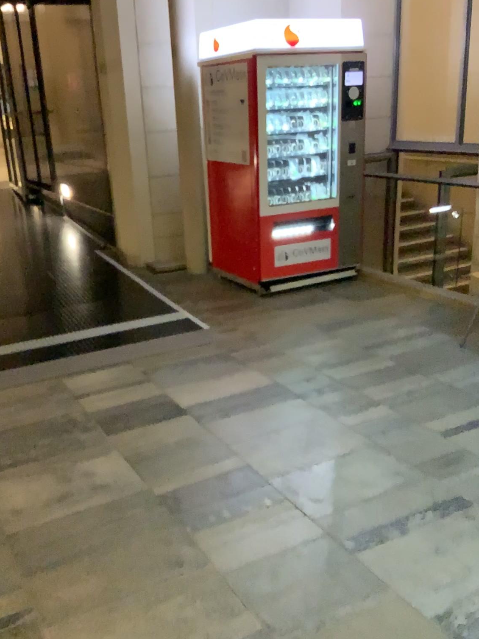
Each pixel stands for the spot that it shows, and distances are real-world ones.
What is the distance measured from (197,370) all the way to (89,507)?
58.3 inches

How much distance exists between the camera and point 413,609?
211 cm

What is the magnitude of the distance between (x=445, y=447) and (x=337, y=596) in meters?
1.15

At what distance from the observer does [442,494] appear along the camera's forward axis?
272 cm

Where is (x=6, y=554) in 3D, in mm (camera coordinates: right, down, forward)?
(-855, 866, 2442)

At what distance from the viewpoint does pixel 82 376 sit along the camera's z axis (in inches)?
161

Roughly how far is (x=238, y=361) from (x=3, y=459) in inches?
62.7

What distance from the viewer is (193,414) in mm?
3527

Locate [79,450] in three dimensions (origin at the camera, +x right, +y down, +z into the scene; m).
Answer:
(-0.77, 0.63, 3.21)

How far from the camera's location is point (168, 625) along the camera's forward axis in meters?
2.08

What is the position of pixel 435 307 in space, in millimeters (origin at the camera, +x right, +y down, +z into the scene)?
(1425, -88, 4981)

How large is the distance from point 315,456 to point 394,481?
388 mm

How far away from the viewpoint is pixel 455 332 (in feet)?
14.7

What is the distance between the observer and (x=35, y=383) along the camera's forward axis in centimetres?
403

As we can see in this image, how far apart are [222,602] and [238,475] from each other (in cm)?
80

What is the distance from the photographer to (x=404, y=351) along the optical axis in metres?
4.23

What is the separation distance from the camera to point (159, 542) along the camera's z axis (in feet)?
8.19

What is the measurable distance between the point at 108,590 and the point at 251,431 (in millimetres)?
1244
